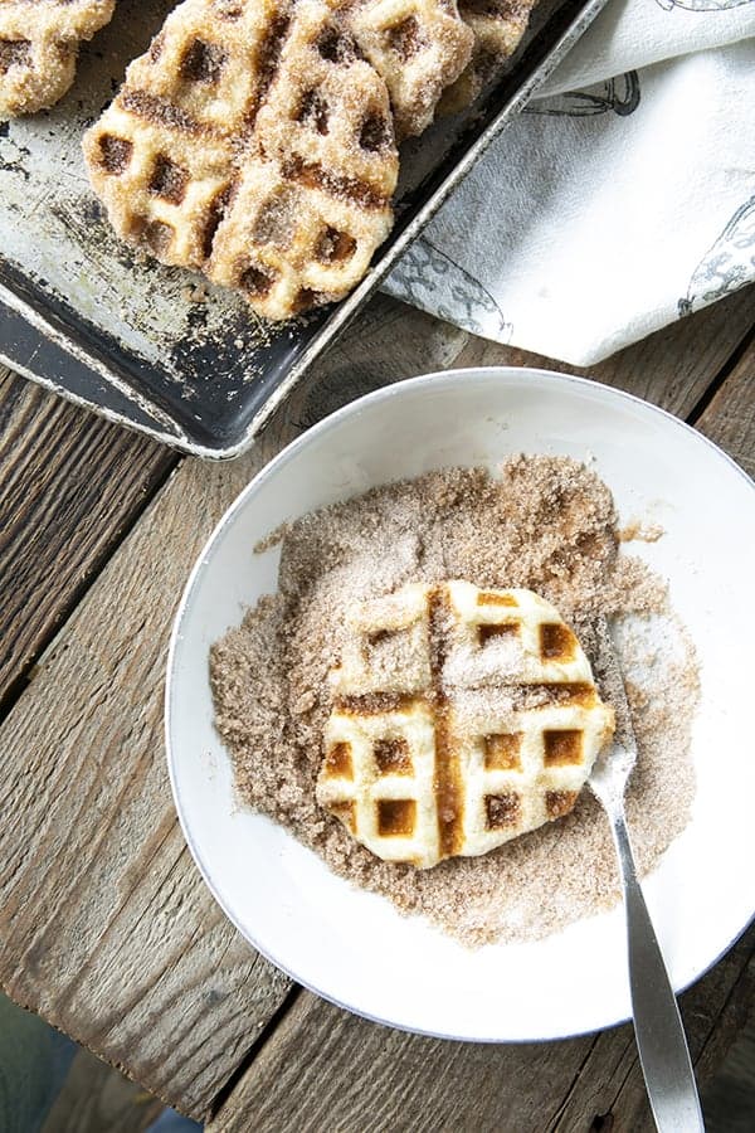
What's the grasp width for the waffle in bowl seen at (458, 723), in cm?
Approx. 9.0 cm.
